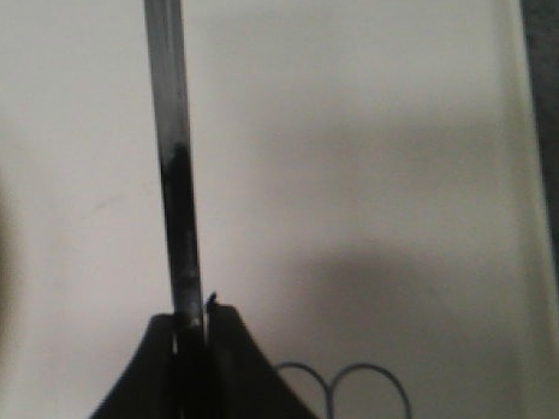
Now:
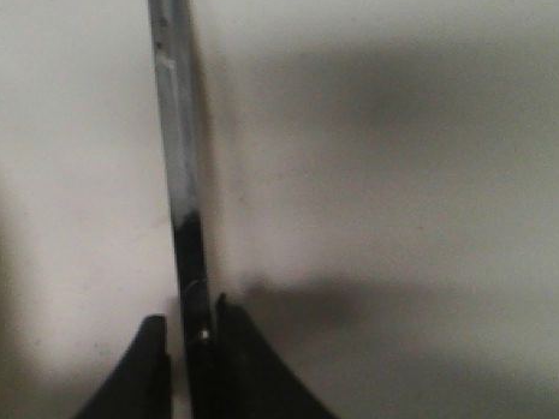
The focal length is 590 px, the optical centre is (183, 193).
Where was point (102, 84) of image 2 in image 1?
[69, 121]
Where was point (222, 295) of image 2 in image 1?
moved
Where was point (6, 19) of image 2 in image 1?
[13, 80]
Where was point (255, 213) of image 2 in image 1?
[158, 202]
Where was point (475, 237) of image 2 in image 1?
[290, 218]
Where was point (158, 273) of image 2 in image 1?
[96, 239]
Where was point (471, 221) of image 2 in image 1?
[288, 209]
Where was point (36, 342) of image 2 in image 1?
[20, 281]
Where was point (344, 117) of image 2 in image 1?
[216, 143]
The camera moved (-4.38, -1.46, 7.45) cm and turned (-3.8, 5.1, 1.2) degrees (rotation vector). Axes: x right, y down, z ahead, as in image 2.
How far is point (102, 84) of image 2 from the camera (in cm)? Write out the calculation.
Same point in image 1: (69, 121)
Lens distortion: small
Corrected for the turn = (69, 121) rotated by (3.8, -5.1, -1.2) degrees = (10, 82)
Parallax in x = 10 − 102 = -92 px
Pixels from centre = 10 − 183 = -173 px
Depth = (focal length × move right − pixels from centre × move ahead) / parallax = (590 × (-4.38) − (-173) × 7.45) / (-92) = (-2584.2 − (-1288.85)) / (-92) = -1295.35 / (-92) = 14.1 cm
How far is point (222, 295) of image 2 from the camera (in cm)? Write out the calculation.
Same point in image 1: it moved, so can't triangulate
Estimated depth ≈ 12.7 cm
